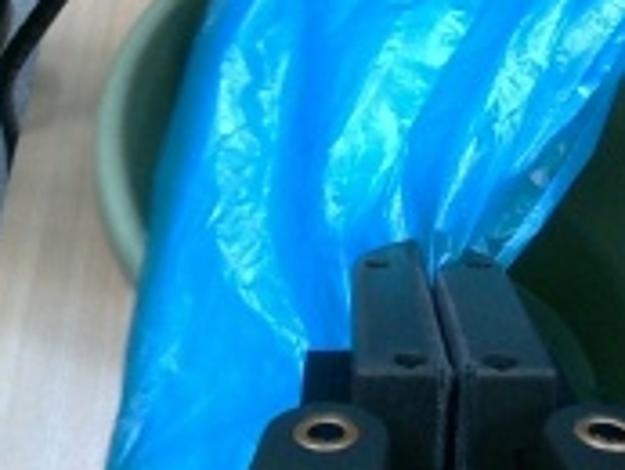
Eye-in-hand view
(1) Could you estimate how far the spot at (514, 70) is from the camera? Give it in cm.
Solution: 16 centimeters.
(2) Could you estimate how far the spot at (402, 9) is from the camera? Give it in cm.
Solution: 17 centimeters.
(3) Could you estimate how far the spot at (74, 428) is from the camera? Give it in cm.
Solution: 38 centimeters.
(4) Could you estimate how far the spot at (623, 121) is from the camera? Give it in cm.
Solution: 30 centimeters.
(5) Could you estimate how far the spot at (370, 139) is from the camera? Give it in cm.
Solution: 16 centimeters.
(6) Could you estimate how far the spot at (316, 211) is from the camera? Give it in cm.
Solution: 15 centimeters.
